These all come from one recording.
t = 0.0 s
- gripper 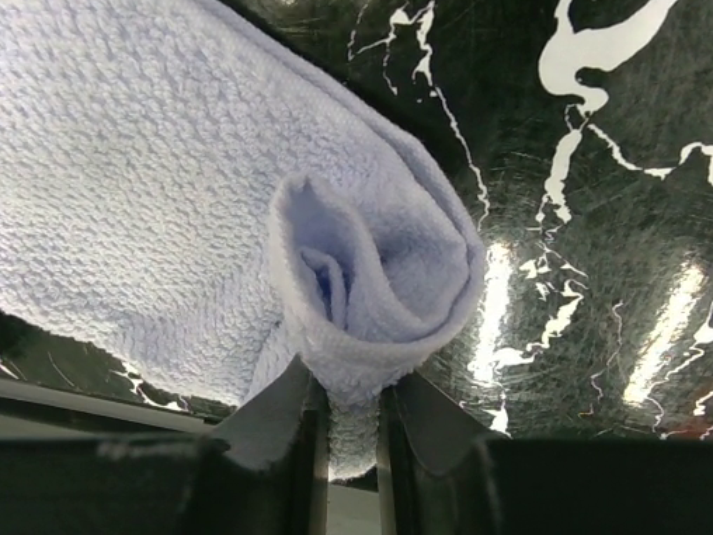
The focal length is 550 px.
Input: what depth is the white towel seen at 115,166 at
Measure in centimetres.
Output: 14.2 centimetres
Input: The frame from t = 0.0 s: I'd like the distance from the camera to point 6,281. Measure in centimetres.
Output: 17.2 centimetres
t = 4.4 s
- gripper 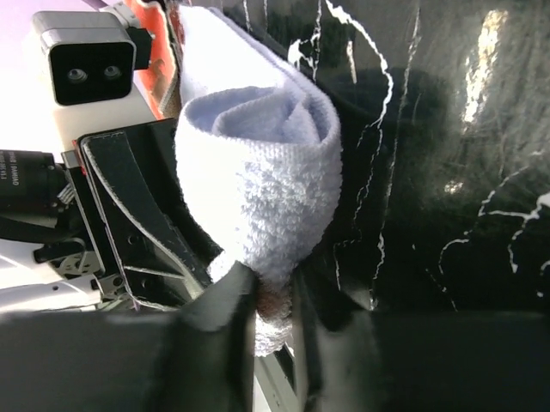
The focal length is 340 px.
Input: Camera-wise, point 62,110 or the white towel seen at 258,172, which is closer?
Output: the white towel seen at 258,172
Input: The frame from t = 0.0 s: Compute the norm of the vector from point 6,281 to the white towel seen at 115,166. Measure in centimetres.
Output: 6.4 centimetres
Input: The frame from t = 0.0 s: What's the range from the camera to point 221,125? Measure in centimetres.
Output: 13.0 centimetres
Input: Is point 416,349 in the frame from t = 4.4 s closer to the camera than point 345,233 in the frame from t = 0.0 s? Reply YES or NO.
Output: YES
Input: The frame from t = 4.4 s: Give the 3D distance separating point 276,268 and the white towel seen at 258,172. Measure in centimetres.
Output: 3.5 centimetres
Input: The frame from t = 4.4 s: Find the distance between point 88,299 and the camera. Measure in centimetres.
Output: 39.5 centimetres
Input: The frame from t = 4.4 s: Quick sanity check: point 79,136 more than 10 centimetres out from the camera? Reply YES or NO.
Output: YES
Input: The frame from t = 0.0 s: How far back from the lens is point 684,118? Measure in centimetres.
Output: 11.4 centimetres
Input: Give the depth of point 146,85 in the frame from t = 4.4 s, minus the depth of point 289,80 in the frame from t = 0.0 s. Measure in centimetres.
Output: 32.8 centimetres
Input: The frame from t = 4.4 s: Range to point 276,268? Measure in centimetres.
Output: 11.3 centimetres
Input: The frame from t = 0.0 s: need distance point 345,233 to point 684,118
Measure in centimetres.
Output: 7.5 centimetres
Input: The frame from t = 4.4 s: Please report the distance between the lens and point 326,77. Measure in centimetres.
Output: 10.8 centimetres
